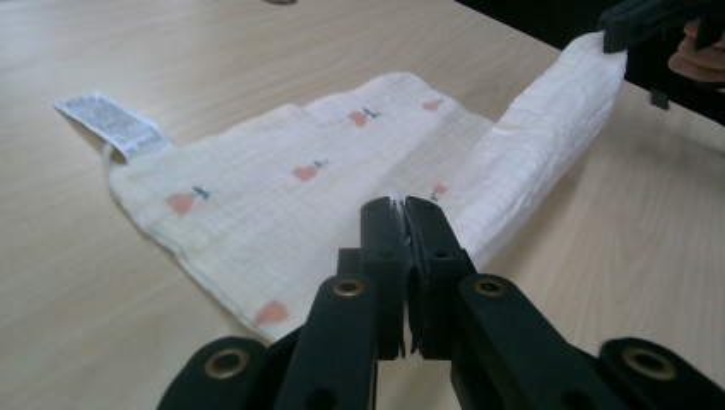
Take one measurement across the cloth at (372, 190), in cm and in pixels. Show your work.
Real size ≈ 28.3 cm
Endpoints: (176, 257), (607, 111)
Size in the image = sqrt((607 - 176)^2 + (257 - 111)^2) = 455 px
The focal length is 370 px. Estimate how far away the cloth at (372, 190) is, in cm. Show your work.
Distance from the camera = focal length * real size / size in the image = 370 * 28.3 / 455 = 23.0 cm
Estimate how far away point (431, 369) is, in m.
0.182
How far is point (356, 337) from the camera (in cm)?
5.7
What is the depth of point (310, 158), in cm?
26.7
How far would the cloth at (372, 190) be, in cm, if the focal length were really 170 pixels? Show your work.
Distance from the camera = focal length * real size / size in the image = 170 * 28.3 / 455 = 10.6 cm
